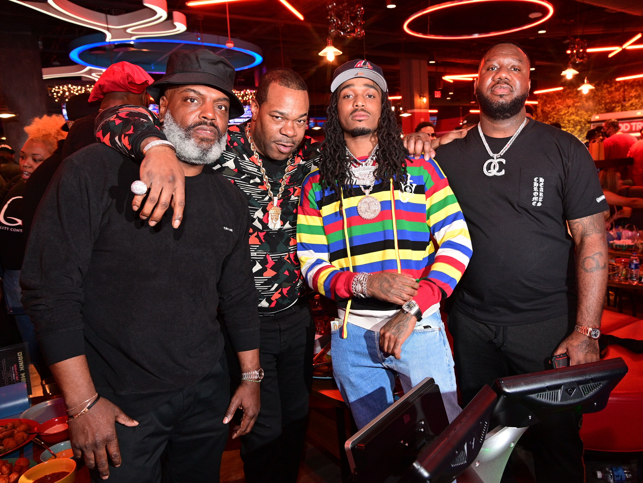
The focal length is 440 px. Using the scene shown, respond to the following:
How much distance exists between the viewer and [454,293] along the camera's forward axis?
2264 mm

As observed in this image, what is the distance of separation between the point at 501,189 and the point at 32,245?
182 centimetres

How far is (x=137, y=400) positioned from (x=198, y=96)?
3.78 ft

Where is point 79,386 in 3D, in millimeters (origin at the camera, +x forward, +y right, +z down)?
(1354, -744, 448)

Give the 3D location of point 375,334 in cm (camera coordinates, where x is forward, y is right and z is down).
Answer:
(186, 23, 39)

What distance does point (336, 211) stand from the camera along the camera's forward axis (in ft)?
6.43

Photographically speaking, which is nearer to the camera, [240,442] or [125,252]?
[125,252]

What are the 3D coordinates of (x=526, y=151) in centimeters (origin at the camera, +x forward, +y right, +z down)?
(200, 93, -41)

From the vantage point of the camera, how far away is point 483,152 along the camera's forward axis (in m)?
2.06

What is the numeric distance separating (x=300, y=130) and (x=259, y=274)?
73 cm

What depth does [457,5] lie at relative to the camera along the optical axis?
645cm

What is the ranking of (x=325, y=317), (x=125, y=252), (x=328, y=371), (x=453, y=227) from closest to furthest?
(x=125, y=252), (x=453, y=227), (x=328, y=371), (x=325, y=317)

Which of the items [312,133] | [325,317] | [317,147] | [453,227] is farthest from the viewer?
[312,133]

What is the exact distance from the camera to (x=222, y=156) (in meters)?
2.15

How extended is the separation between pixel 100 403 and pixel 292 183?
1265 mm

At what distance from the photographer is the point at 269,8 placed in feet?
30.2

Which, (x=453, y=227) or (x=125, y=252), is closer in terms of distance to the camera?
(x=125, y=252)

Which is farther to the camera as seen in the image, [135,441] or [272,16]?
[272,16]

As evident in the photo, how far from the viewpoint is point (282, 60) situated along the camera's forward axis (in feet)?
36.0

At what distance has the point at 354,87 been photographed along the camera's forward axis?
1960 millimetres

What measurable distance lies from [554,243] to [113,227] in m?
1.81

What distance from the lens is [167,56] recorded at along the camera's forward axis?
11258 millimetres

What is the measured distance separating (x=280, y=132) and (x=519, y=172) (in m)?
1.11
